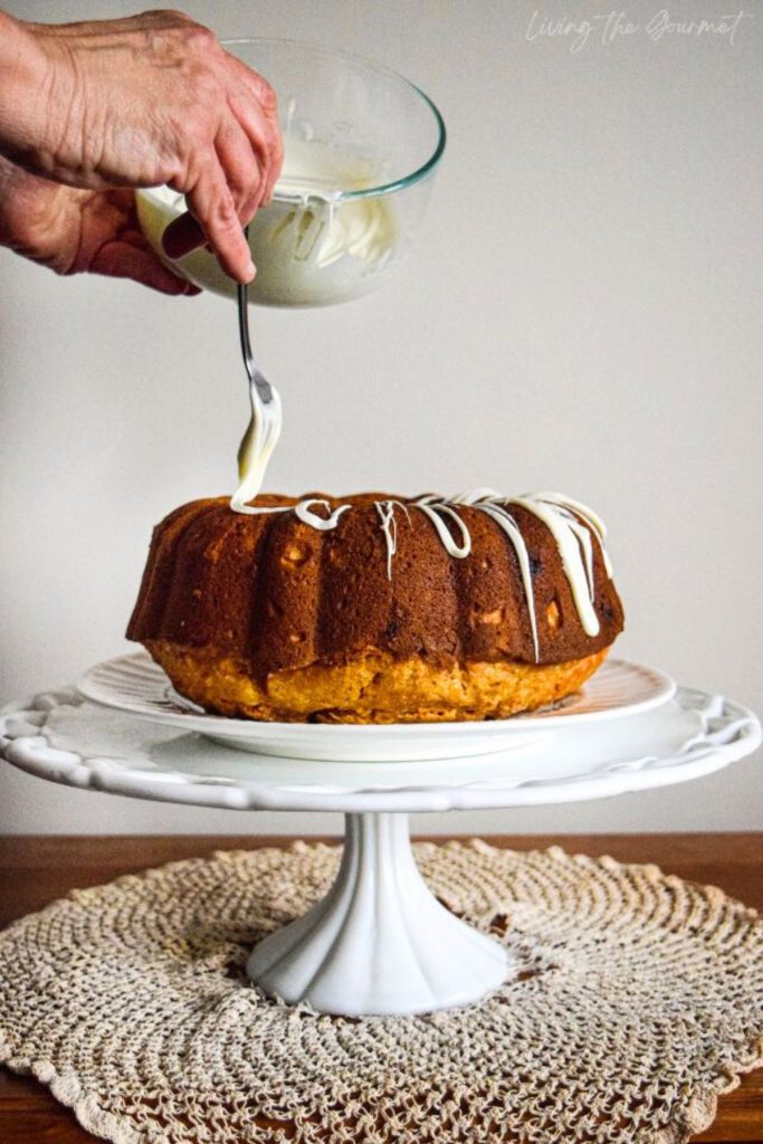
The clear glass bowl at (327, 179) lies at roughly 97 cm from the camera.
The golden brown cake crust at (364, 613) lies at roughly 88 cm from the camera.
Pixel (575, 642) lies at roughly 91 cm from the camera.
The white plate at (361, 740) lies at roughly 84 cm from the camera.
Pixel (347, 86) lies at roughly 100 cm from the camera.
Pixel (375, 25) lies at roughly 127 cm from the camera.
